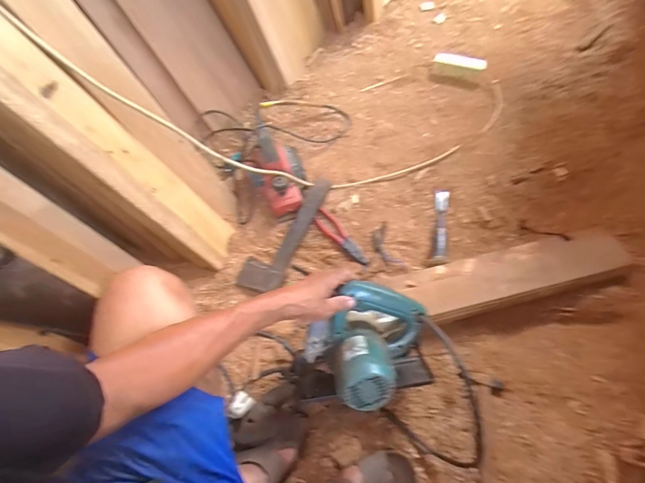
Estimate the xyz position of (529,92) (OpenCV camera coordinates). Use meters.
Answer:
(0.679, -0.490, 1.138)

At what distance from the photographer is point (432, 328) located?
731 mm

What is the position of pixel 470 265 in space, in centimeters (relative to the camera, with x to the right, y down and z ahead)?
(32.7, 5.2, 76.5)

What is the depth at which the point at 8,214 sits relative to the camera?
0.479 meters

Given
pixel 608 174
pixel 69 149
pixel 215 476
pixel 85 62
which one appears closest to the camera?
pixel 215 476

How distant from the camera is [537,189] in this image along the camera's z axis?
0.913m

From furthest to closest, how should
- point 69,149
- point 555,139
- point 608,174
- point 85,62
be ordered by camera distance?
point 555,139, point 608,174, point 85,62, point 69,149

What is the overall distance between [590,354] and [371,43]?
4.073 ft

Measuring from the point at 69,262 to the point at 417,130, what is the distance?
0.936 meters

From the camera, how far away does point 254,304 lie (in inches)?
19.47

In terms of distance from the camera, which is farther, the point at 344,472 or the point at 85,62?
the point at 85,62

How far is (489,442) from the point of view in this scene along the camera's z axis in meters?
0.640

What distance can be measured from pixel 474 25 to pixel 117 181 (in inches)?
55.63

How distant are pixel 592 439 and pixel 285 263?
26.86 inches

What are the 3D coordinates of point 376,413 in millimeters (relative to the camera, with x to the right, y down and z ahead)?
(104, 332, 667)

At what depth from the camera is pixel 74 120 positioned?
57.0cm

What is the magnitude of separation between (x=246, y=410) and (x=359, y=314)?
28.9 cm

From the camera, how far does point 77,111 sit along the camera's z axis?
1.882 feet

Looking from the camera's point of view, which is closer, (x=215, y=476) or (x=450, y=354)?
(x=215, y=476)

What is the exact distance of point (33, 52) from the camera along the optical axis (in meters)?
0.518

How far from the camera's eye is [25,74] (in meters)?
0.511

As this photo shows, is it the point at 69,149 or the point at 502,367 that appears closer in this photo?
the point at 69,149

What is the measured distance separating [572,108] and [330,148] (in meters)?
0.766
